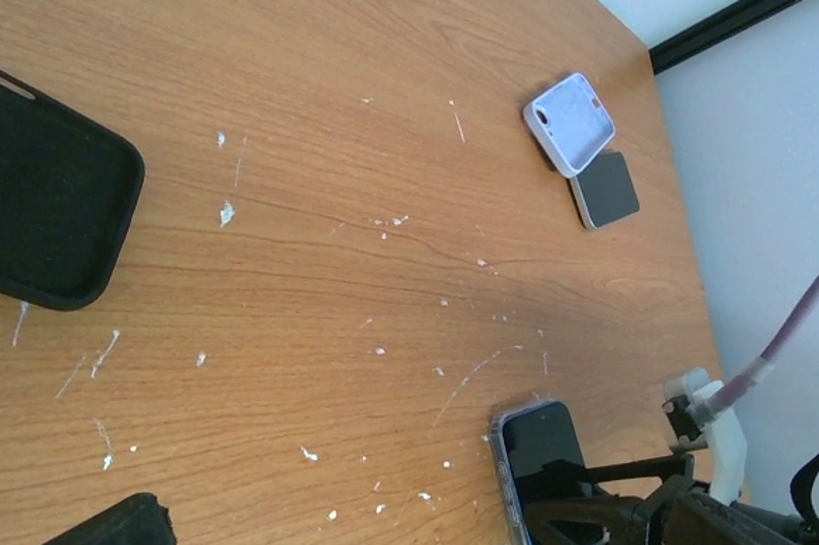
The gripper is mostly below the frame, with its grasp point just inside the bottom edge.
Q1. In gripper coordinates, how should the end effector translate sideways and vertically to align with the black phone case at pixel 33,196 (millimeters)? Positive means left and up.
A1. +140, +30

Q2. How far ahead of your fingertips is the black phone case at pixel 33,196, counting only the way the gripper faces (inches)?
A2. 5.0

